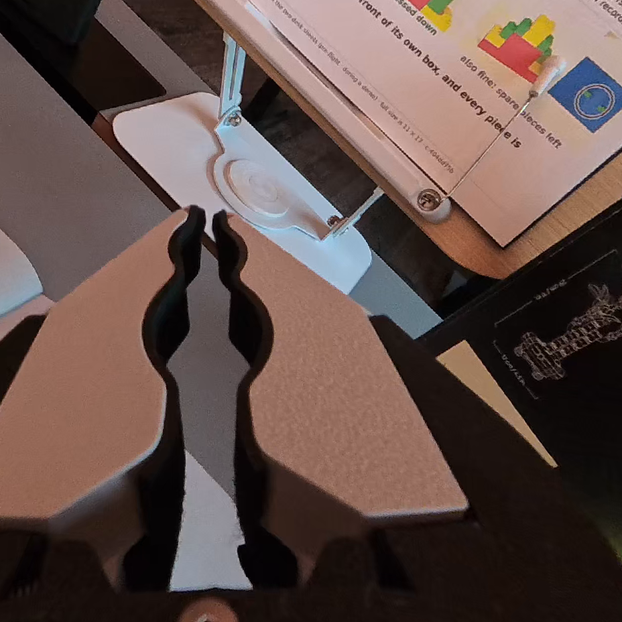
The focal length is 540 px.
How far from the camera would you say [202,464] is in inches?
11.24

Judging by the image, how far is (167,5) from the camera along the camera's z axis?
7.074 ft

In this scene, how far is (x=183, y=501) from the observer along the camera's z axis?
0.878ft

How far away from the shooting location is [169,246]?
0.111 m

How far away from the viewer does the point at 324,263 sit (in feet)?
1.494

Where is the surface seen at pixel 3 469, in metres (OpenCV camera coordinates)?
(-0.040, 0.020, 0.066)

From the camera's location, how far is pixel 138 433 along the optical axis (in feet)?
0.239

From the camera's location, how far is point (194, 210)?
0.127 m

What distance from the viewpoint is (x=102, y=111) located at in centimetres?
38.5

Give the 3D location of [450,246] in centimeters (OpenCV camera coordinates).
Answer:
(7.5, -3.8, 31.7)

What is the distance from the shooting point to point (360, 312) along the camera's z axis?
0.327ft
